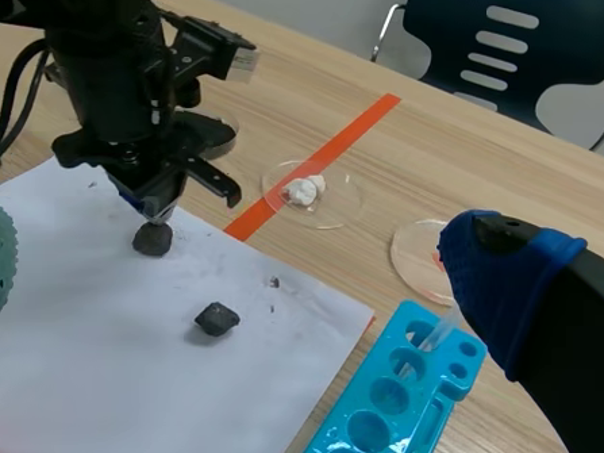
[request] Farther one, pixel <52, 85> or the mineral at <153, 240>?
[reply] Pixel <52, 85>.
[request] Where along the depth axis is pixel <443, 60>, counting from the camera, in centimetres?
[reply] ~115.2 cm.
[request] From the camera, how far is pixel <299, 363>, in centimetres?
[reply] ~34.4 cm.
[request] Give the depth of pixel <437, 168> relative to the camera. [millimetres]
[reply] ~540 mm.
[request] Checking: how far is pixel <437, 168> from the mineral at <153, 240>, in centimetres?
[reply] ~30.0 cm.
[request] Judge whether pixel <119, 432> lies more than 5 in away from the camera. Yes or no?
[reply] Yes.
